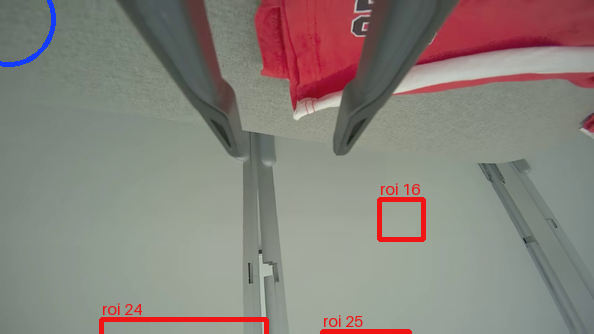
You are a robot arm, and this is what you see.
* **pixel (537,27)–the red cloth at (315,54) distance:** 15.0 centimetres
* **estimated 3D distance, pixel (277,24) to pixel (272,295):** 43.6 centimetres
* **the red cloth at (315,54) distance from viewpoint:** 15.7 centimetres
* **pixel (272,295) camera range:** 42.6 centimetres
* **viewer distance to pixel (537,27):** 14.2 centimetres
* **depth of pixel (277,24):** 14.1 centimetres
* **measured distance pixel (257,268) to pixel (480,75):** 43.0 centimetres
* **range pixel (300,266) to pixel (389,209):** 32.4 centimetres
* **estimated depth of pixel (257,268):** 43.5 centimetres
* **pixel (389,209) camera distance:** 65.2 centimetres
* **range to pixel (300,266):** 47.3 centimetres
